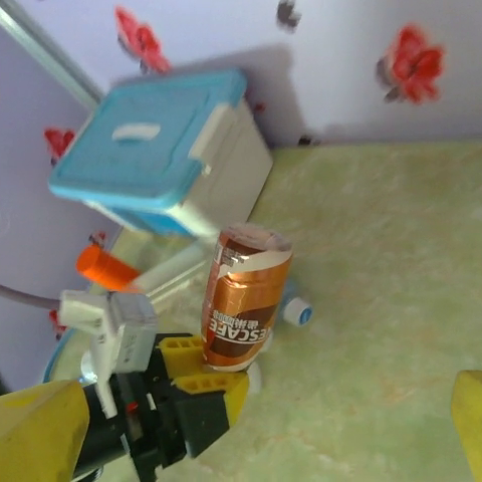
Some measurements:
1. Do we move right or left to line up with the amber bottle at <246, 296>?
left
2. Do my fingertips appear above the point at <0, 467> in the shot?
yes
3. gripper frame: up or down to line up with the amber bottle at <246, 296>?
down
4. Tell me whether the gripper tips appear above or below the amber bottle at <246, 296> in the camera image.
below
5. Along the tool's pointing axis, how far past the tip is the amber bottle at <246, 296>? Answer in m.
approx. 0.164 m
